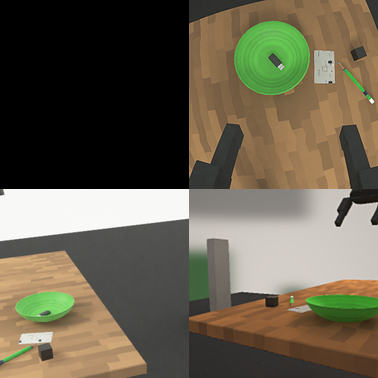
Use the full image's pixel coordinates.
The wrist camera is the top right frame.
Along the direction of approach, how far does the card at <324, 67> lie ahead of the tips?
~25.0 cm
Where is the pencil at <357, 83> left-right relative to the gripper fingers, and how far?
right: 15.7 cm
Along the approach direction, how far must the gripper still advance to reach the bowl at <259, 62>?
~24.1 cm
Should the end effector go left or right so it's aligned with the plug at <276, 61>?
left
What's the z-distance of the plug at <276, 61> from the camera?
~34.9 cm
